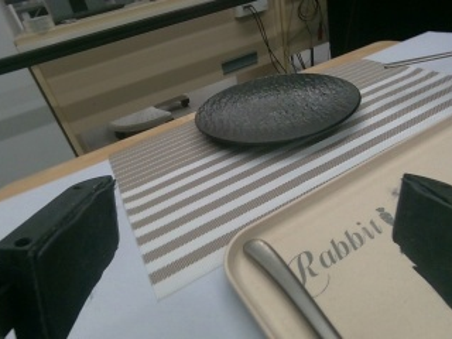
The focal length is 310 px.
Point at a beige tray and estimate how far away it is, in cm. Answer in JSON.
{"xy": [379, 301], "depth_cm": 17.6}
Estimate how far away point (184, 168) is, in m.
0.35
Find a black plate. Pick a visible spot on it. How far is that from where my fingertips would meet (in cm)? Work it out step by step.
Where the fingertips would meet: at (248, 189), depth ≈ 11.4 cm
Black plate: at (278, 109), depth ≈ 40.5 cm
Ahead = object depth - fingertip depth = 40.5 - 11.4 = 29.1 cm
Right of the fingertips ≈ 6.5 cm
Down from the fingertips ≈ -8.6 cm
Total distance = √(ahead² + right² + down²) = √(29.1² + 6.5² + (-8.6)²) = 31.0 cm
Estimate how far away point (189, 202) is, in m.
0.29
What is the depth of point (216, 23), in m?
1.43
